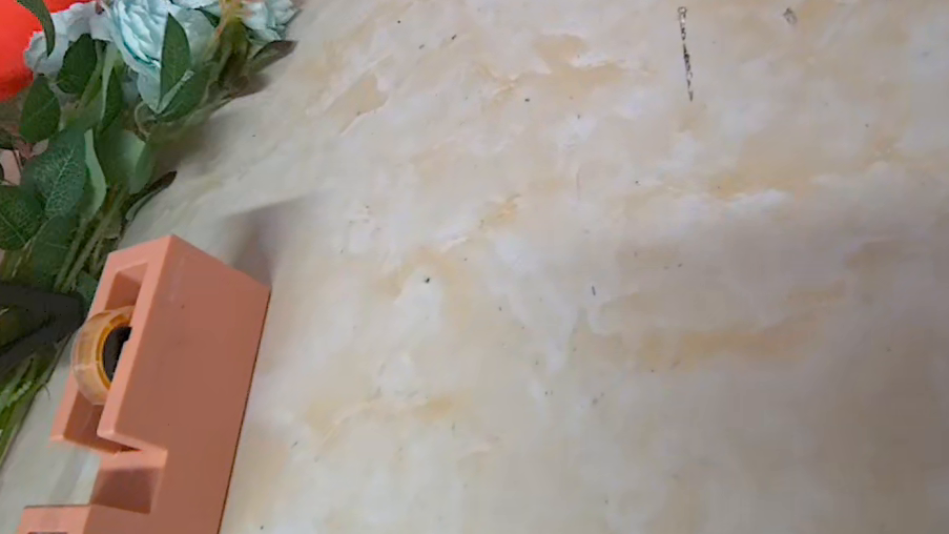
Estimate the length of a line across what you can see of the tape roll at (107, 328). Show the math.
Real size: about 3.3 cm
Edge pixels: (82, 392), (112, 309)
Size in the image = sqrt((112 - 82)^2 + (392 - 309)^2) = 88 px
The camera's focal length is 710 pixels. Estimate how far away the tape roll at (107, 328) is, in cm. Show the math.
Depth = focal length * real size / size in the image = 710 * 3.3 / 88 = 26.6 cm
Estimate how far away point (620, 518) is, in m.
0.20
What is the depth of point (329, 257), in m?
0.32
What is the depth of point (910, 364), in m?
0.18
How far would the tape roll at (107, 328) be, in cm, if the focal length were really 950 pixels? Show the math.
Depth = focal length * real size / size in the image = 950 * 3.3 / 88 = 35.6 cm
